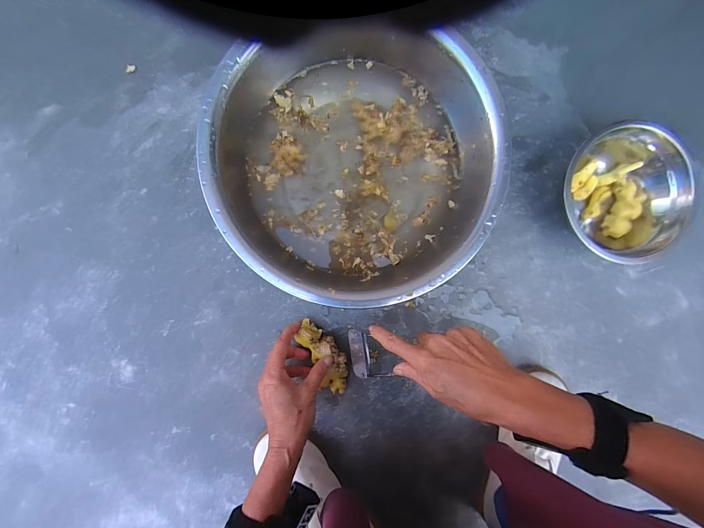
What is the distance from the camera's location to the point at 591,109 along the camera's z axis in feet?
1.393

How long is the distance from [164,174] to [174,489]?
1.410 ft

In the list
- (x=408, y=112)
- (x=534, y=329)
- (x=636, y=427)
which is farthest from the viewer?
(x=534, y=329)

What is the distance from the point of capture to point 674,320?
0.429m

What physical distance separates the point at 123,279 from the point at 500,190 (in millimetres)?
482

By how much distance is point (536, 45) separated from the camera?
41.1 cm

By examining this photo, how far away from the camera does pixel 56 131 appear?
1.260 ft

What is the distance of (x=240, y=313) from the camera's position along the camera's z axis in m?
0.406

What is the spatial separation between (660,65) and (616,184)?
0.189m

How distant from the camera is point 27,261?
1.271 feet

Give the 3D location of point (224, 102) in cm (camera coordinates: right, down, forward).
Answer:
(-13.2, -16.7, 30.7)

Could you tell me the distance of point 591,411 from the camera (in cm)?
24.0

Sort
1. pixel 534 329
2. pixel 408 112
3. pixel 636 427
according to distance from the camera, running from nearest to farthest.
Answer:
1. pixel 636 427
2. pixel 408 112
3. pixel 534 329

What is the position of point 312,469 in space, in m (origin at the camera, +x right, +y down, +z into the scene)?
(-0.050, 0.261, 0.377)

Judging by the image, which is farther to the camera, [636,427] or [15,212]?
[15,212]

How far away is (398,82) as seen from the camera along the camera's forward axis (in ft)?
1.224

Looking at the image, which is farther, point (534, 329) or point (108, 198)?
point (534, 329)

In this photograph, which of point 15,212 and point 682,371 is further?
point 682,371

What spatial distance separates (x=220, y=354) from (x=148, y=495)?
21.7 centimetres

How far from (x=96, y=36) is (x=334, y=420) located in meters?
0.598

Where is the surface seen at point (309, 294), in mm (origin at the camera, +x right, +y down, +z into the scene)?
(-44, 32, 313)

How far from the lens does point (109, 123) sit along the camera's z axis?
1.271 ft

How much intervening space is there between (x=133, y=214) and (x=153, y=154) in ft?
0.274
